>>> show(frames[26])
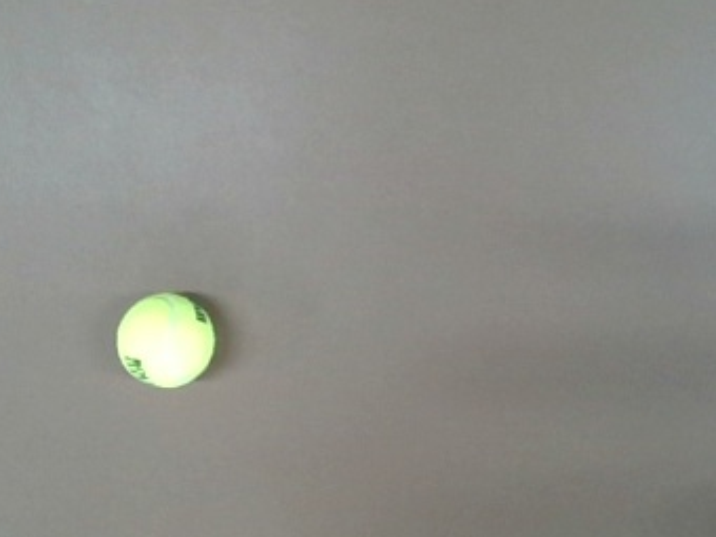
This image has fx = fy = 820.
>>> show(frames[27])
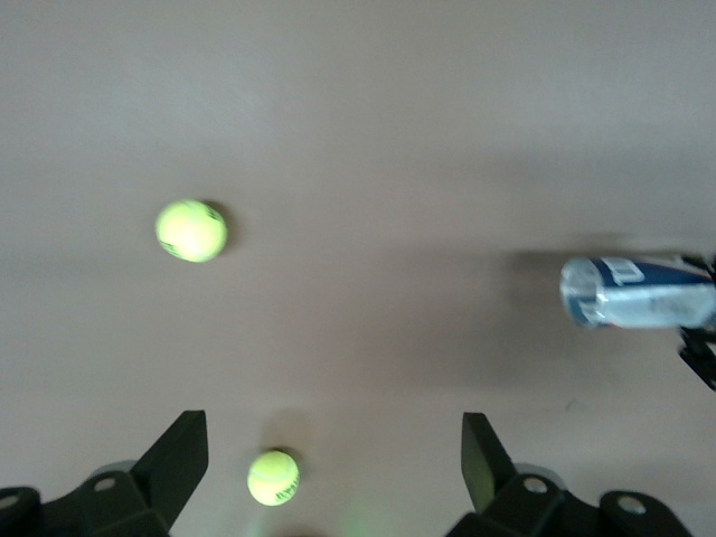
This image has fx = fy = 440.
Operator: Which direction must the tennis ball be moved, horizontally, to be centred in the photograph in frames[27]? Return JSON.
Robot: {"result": "right"}
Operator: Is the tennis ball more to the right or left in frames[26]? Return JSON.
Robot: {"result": "left"}
